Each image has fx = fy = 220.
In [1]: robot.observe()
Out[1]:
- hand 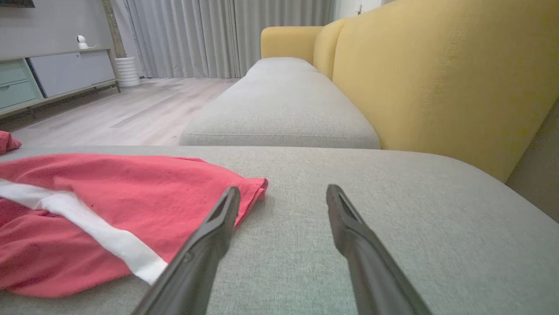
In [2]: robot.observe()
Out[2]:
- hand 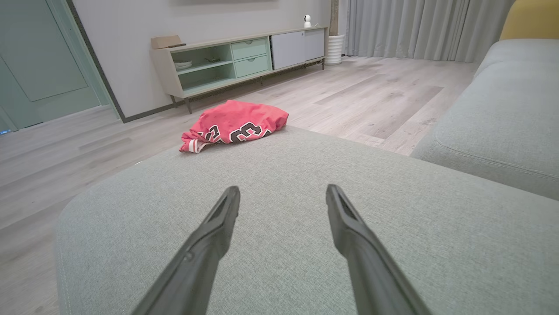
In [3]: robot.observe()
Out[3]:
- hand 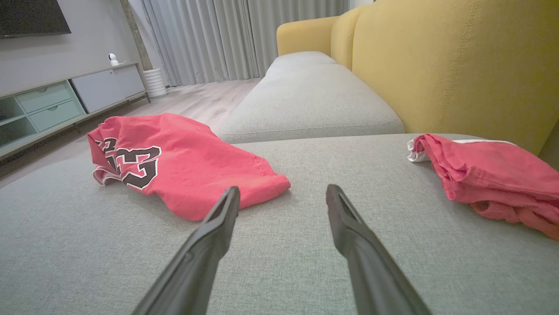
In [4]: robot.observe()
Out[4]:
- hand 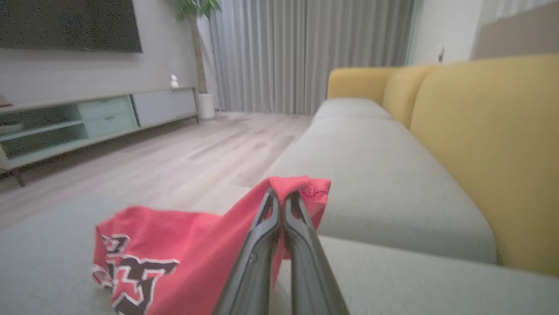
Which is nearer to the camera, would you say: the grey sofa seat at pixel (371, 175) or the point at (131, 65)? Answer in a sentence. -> Looking at the grey sofa seat at pixel (371, 175) and the point at (131, 65), the camera sits closer to the grey sofa seat at pixel (371, 175).
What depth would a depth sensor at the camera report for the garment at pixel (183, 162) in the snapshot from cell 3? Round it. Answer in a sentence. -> Measured from the camera, the garment at pixel (183, 162) in the snapshot from cell 3 is 0.3 m away.
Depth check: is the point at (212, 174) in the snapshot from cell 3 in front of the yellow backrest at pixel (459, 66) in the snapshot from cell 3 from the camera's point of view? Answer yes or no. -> Yes
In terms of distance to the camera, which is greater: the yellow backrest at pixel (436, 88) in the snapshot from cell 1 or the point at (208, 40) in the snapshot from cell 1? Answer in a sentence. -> Of the yellow backrest at pixel (436, 88) in the snapshot from cell 1 and the point at (208, 40) in the snapshot from cell 1, the one farther from the camera is the point at (208, 40) in the snapshot from cell 1.
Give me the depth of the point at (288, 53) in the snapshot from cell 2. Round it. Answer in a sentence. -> By my estimate, the point at (288, 53) in the snapshot from cell 2 is 2.3 m from the camera.
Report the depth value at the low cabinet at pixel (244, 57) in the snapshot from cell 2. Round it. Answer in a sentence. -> The depth of the low cabinet at pixel (244, 57) in the snapshot from cell 2 is 2.0 m.
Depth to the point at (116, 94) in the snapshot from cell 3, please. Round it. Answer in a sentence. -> Measured from the camera, the point at (116, 94) in the snapshot from cell 3 is 2.3 m away.
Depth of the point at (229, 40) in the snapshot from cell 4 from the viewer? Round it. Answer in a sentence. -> Looking through the camera, the point at (229, 40) in the snapshot from cell 4 is about 3.5 m away.
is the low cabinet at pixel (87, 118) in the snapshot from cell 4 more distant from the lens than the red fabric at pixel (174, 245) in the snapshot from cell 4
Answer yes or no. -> Yes
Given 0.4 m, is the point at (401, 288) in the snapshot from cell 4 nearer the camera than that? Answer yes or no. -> Yes
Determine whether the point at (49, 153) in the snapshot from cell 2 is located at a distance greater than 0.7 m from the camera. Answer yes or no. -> Yes
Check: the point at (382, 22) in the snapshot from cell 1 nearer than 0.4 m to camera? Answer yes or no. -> No
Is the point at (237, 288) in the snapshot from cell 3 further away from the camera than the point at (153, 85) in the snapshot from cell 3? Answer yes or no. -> No
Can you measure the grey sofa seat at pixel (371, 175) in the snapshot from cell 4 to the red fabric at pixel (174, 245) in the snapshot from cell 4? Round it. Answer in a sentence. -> The segment joining the grey sofa seat at pixel (371, 175) in the snapshot from cell 4 and the red fabric at pixel (174, 245) in the snapshot from cell 4 has a length of 0.5 m.
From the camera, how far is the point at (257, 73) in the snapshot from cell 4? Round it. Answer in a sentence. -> The point at (257, 73) in the snapshot from cell 4 appears at a camera distance of 3.6 m.
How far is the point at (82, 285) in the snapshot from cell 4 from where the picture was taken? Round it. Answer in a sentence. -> The picture puts the point at (82, 285) in the snapshot from cell 4 at a depth of 0.3 m.
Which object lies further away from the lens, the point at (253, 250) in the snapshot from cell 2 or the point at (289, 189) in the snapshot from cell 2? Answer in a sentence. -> Of the point at (253, 250) in the snapshot from cell 2 and the point at (289, 189) in the snapshot from cell 2, the camera is farther from the point at (289, 189) in the snapshot from cell 2.
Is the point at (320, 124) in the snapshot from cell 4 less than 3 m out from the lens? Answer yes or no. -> Yes
